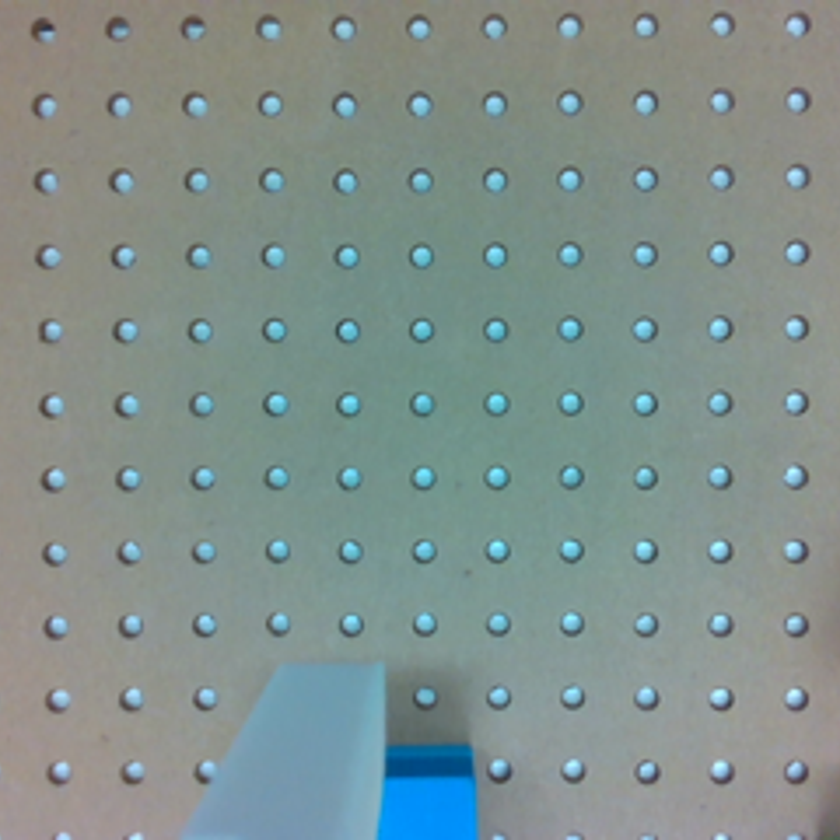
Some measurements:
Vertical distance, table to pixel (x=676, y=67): 0.0 cm
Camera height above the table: 36.0 cm
